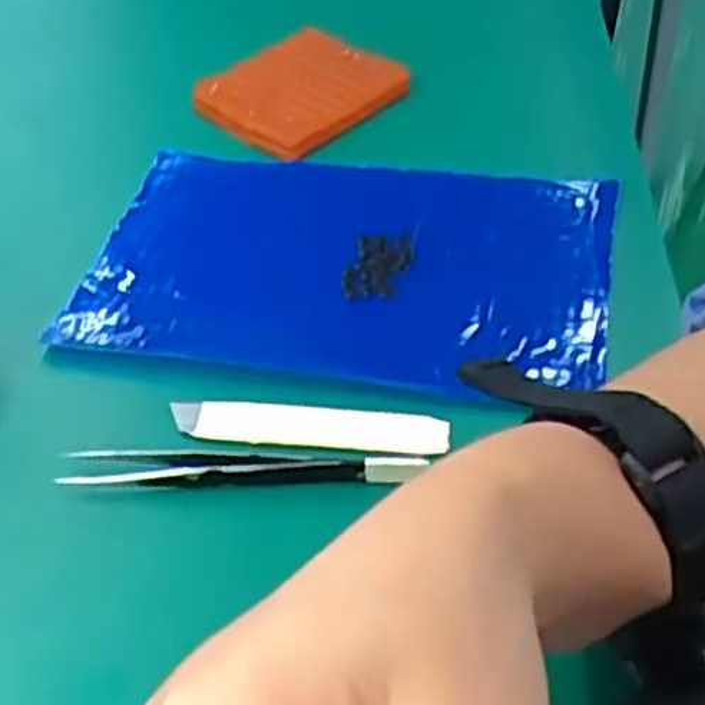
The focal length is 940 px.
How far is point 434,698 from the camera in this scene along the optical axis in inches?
5.90

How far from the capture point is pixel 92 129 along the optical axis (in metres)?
0.50

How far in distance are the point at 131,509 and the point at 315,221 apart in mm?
169

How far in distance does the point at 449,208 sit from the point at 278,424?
0.464 feet

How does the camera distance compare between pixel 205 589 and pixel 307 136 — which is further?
pixel 307 136

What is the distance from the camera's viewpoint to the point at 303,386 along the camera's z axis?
357 millimetres

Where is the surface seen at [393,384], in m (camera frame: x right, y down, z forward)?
(0.015, 0.012, 0.352)

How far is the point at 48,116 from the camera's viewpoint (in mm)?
515

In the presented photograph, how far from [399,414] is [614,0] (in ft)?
4.21

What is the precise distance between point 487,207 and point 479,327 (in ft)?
0.25

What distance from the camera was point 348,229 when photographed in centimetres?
42.2

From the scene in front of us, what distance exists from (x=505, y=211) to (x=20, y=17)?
358 mm

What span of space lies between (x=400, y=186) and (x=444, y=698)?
31.8cm

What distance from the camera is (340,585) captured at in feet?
0.53

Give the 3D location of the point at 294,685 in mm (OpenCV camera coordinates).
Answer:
(-9, 52, 145)

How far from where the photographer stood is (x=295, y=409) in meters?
0.35

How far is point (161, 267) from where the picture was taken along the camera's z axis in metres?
0.41

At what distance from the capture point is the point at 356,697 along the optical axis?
14.7cm

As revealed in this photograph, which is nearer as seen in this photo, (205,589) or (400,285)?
(205,589)

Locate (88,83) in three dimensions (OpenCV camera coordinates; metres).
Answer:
(-0.148, -0.150, 0.530)

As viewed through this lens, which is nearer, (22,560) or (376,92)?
(22,560)

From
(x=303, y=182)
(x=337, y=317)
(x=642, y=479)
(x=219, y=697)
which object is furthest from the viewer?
(x=303, y=182)

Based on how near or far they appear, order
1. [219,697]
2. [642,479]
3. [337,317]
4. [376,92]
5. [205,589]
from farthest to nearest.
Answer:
1. [376,92]
2. [337,317]
3. [205,589]
4. [642,479]
5. [219,697]
